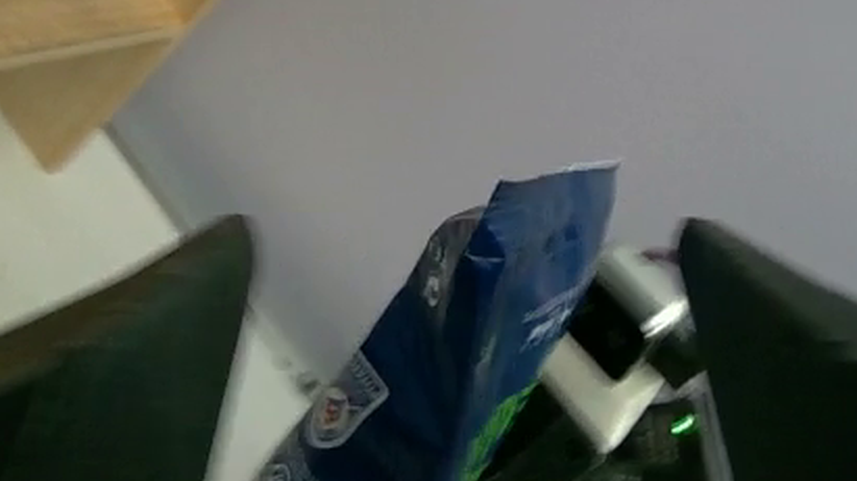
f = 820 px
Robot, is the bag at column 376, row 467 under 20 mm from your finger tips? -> No
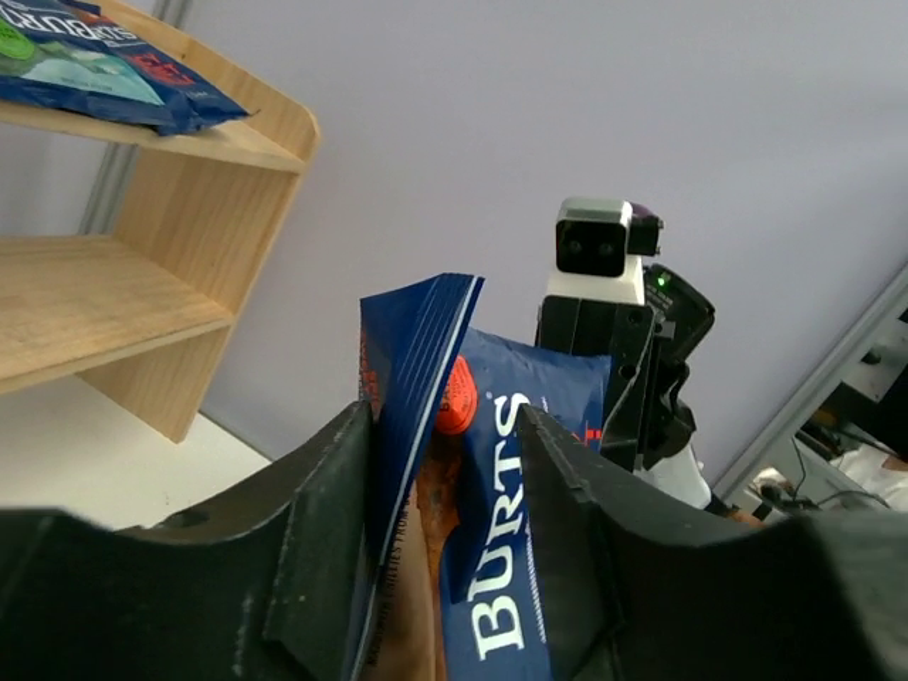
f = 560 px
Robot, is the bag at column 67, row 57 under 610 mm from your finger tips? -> Yes
